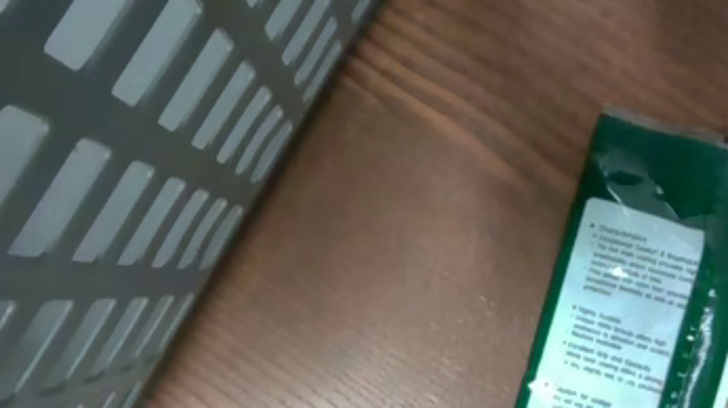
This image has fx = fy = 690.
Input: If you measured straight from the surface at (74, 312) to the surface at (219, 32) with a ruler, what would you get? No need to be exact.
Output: 8 centimetres.
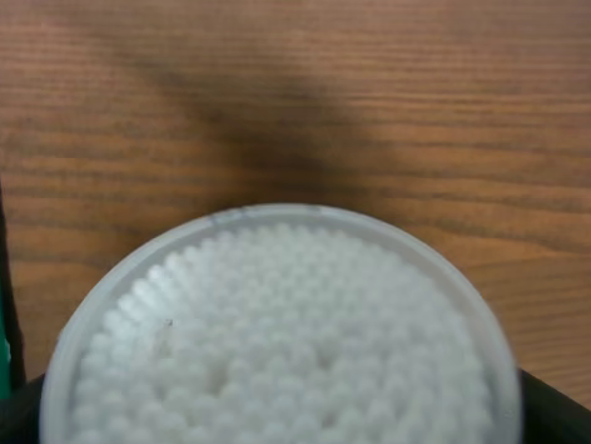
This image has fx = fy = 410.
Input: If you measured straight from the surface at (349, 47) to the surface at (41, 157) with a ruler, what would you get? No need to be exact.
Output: 16 centimetres.
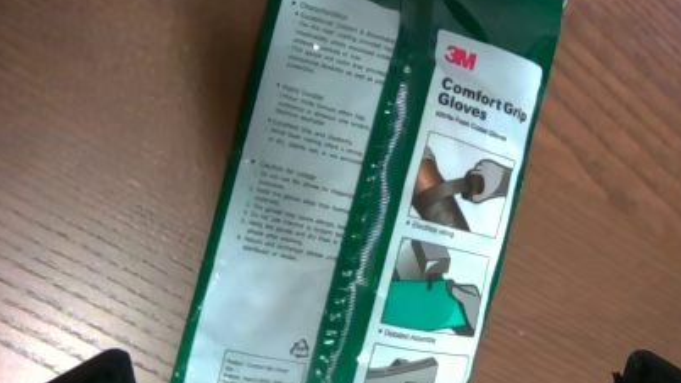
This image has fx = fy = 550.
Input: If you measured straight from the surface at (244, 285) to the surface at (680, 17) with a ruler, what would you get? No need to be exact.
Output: 27 centimetres.
